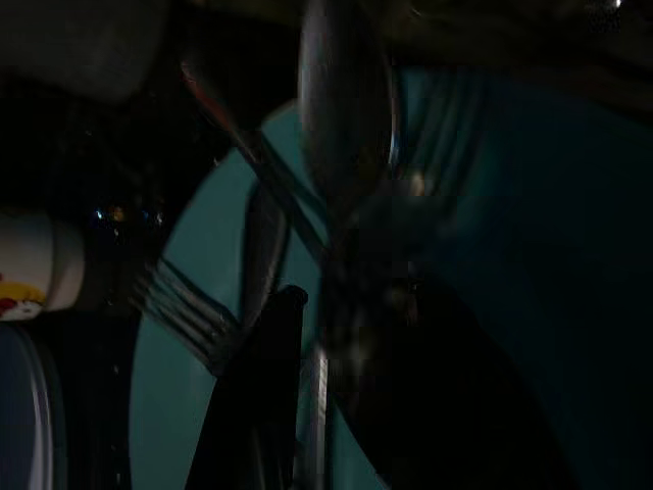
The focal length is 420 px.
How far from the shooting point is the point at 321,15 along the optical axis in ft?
0.337

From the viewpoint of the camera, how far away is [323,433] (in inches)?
4.52

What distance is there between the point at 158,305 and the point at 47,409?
180 millimetres

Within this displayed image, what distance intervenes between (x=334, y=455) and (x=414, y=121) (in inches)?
3.57

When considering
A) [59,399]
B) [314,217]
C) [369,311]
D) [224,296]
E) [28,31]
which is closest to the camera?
[369,311]

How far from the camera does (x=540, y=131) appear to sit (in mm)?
93

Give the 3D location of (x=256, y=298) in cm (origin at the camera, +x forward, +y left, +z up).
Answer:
(14.9, 2.6, -2.0)

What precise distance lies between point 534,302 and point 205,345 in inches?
5.26

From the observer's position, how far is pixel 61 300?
0.964ft

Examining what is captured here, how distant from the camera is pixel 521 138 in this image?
9.4 centimetres

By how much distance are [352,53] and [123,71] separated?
8.75 inches

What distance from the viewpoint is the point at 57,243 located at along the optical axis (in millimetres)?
289

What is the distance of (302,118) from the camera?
0.113 meters

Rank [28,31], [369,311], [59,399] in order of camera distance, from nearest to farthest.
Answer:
[369,311] → [28,31] → [59,399]

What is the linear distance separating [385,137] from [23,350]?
0.341 meters

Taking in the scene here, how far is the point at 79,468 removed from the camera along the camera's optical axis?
11.24 inches

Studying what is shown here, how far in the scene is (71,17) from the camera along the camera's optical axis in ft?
0.764

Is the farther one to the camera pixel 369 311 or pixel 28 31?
pixel 28 31

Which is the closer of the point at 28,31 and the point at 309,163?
the point at 309,163

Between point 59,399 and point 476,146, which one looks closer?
point 476,146

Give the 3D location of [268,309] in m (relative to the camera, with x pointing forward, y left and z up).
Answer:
(0.094, 0.013, -0.015)

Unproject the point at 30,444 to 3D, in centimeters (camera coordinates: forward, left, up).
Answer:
(28.4, 20.4, -13.9)
